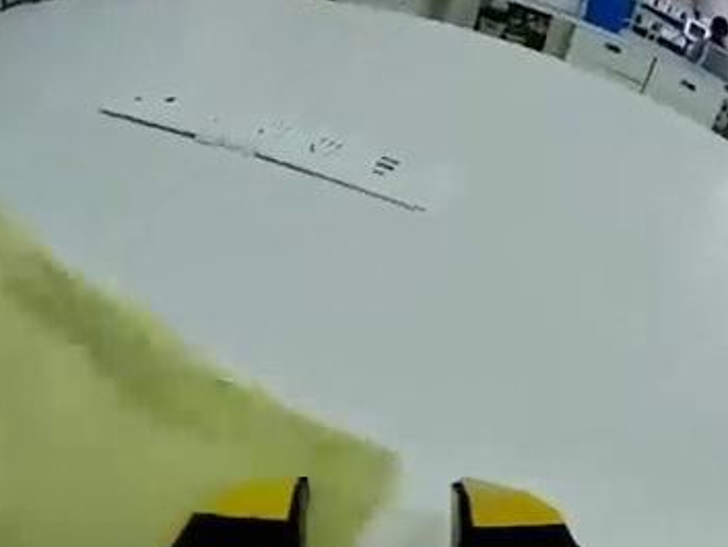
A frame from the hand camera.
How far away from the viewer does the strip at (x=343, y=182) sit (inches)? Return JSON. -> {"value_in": 10.4}
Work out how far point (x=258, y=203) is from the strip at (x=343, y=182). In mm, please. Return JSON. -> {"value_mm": 55}
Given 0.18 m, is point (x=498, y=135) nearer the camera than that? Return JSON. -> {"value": false}
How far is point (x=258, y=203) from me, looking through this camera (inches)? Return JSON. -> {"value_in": 9.5}
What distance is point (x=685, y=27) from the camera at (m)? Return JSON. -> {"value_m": 3.203}
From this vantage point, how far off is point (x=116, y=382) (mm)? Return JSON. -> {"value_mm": 143}
